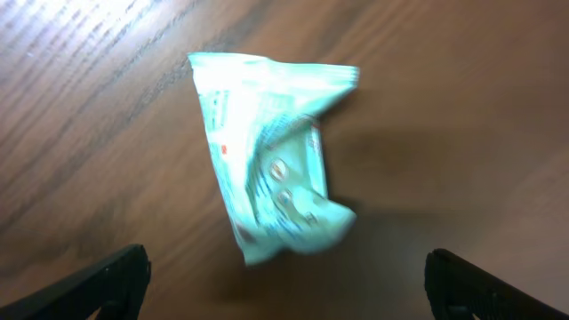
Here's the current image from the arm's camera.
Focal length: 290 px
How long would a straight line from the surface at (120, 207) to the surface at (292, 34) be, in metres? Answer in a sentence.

distance from the surface at (120, 207) to the surface at (292, 34) is roughly 0.144 metres

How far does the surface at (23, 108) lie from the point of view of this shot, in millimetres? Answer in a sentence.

The surface at (23, 108) appears at a camera distance of 150 millimetres.

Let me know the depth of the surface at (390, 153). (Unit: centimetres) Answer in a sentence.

From the lens, the surface at (390, 153) is about 19.5 centimetres away.

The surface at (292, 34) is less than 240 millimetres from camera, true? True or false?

true

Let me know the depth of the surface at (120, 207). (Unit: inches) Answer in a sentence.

The camera sees the surface at (120, 207) at a depth of 6.8 inches.

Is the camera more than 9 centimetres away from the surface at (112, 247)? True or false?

true

